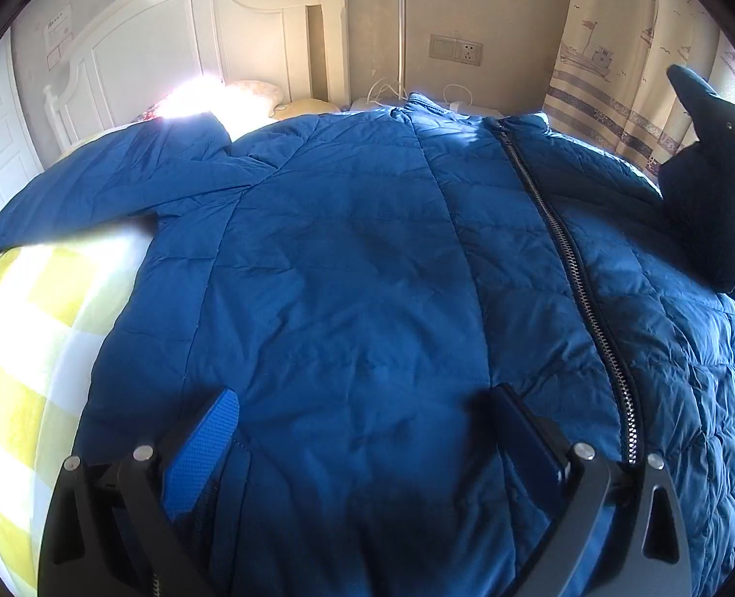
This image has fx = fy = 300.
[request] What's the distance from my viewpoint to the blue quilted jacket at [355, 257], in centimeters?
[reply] Approx. 16 cm.
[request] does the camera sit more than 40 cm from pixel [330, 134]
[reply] No.
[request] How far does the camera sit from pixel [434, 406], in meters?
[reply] Approx. 0.11 m.
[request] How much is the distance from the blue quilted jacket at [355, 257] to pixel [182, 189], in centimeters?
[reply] Approx. 15 cm.
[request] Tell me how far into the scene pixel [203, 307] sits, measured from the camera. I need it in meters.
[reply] Approx. 0.13 m.
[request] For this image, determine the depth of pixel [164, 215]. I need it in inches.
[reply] Approx. 7 in.
